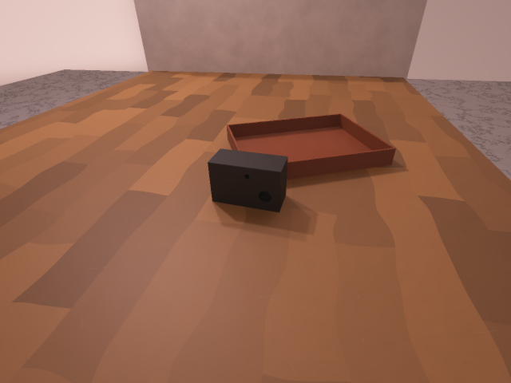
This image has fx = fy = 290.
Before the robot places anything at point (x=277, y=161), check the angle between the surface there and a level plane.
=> 0°
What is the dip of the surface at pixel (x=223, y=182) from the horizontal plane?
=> 90°
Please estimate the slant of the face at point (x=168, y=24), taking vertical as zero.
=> 0°
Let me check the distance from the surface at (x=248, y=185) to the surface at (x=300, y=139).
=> 9 inches
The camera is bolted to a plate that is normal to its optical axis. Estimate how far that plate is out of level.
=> 57°
